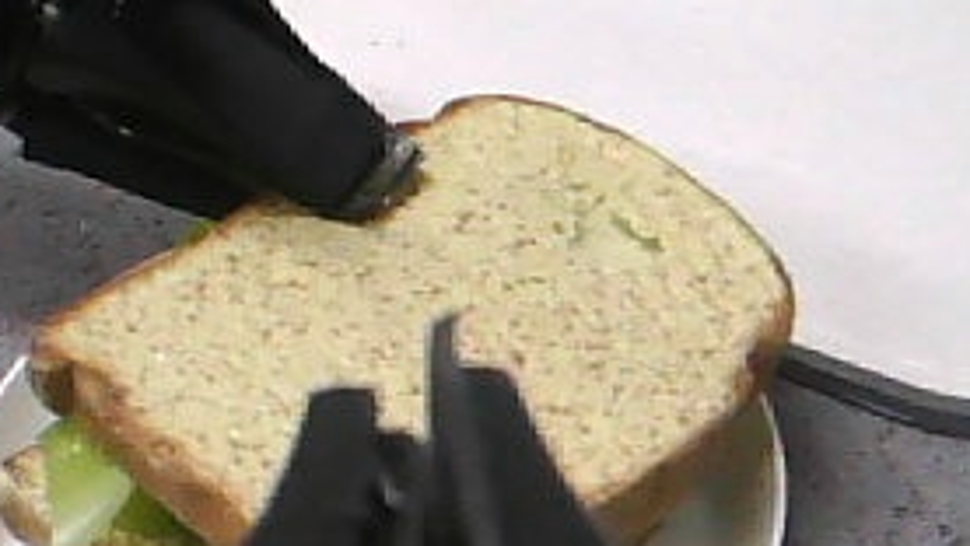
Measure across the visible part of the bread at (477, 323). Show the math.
Physical span ≈ 15.7 cm
Opposite edges: (35, 335), (788, 315)
Apparent span = √((788 − 35)² + (335 − 315)²) = 753 px
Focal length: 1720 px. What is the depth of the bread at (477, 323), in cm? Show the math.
Depth = focal length × physical span ÷ apparent span = 1720 × 15.7 ÷ 753 = 35.9 cm
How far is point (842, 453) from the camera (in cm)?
40.7
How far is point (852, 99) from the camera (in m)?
0.523
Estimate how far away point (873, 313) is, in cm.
43.8
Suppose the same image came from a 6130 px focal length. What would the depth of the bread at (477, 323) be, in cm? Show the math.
Depth = focal length × physical span ÷ apparent span = 6130 × 15.7 ÷ 753 = 127.8 cm
